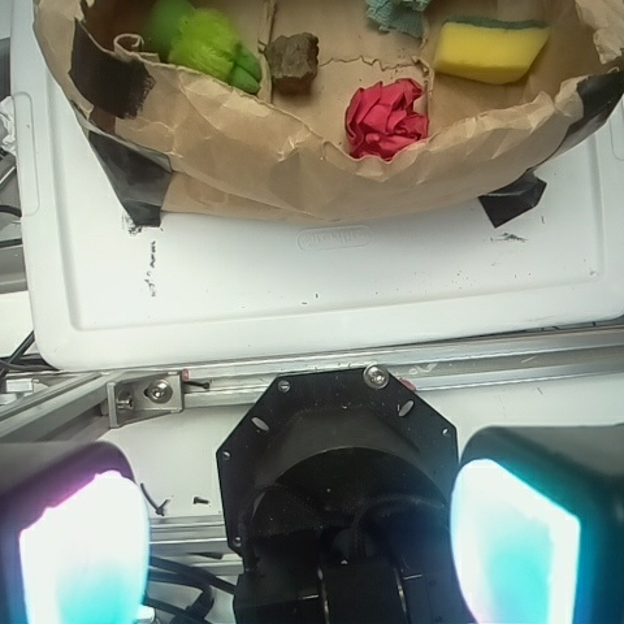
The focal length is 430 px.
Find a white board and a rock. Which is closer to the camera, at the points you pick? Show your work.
White board: pixel (345, 280), depth ≈ 29.1 cm
Rock: pixel (293, 60), depth ≈ 25.2 cm
Compare the depths: 25.2 < 29.1
Answer: rock
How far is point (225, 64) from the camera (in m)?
0.256
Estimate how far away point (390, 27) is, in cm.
28.1
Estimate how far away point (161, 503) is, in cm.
33.0
